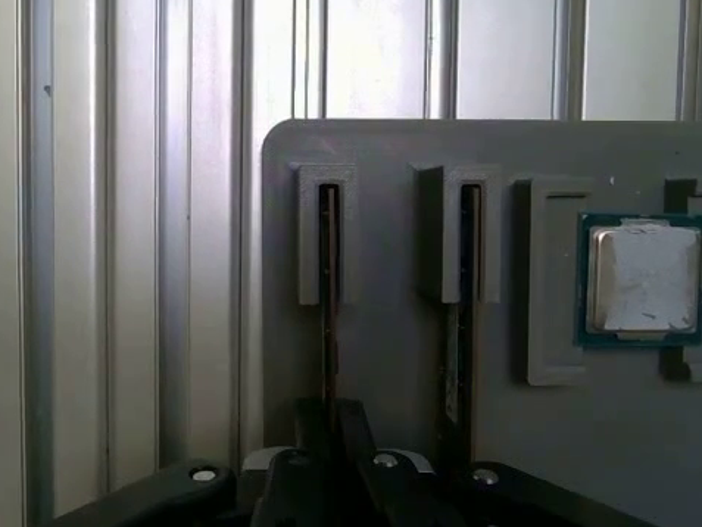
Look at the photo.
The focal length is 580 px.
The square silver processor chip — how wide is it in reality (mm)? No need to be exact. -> 31
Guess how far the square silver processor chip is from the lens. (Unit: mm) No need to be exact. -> 156
